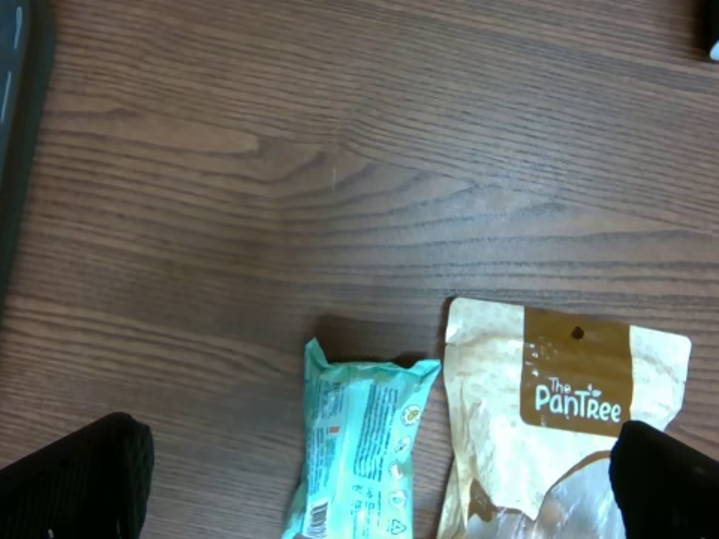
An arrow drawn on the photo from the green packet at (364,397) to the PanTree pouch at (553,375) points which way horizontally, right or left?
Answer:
right
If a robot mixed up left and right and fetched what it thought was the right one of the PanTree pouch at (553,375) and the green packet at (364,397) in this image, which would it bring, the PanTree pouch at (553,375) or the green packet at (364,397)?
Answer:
the green packet
